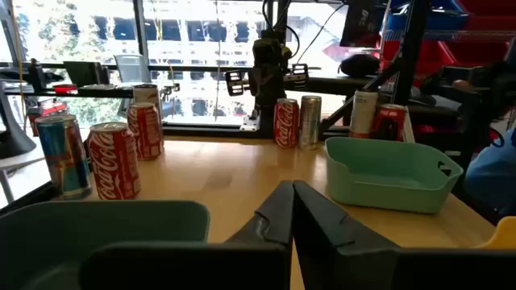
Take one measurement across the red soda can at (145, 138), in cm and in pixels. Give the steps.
True size ≈ 12.6 cm
Endpoints: (141, 102), (148, 159)
Size in pixels = sqrt((148 - 141)^2 + (159 - 102)^2) = 57 px
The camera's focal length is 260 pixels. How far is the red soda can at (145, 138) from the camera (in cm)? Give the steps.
Distance = focal length * true size / size in pixels = 260 * 12.6 / 57 = 57.5 cm
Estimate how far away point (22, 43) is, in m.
2.796
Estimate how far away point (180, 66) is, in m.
3.068
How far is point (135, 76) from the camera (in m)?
3.043
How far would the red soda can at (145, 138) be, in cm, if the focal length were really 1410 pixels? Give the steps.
Distance = focal length * true size / size in pixels = 1410 * 12.6 / 57 = 311.7 cm
